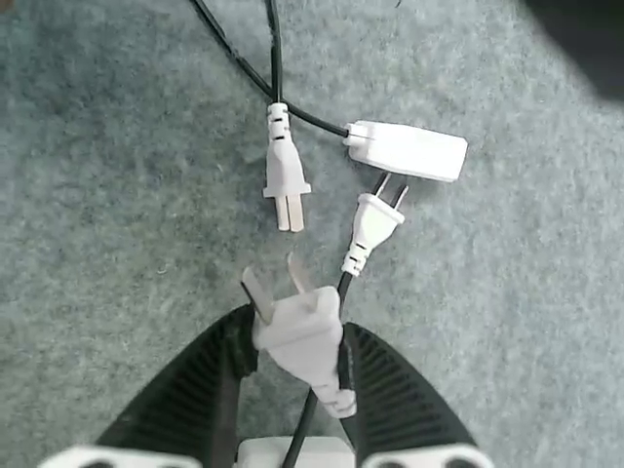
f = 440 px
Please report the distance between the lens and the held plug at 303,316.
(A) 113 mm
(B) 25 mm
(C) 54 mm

(A) 113 mm

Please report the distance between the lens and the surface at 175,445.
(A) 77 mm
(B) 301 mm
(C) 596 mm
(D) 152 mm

(A) 77 mm

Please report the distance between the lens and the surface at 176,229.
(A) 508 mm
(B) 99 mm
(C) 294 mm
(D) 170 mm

(D) 170 mm

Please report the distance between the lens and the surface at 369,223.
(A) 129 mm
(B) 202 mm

(B) 202 mm

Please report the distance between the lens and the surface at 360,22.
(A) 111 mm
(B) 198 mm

(B) 198 mm

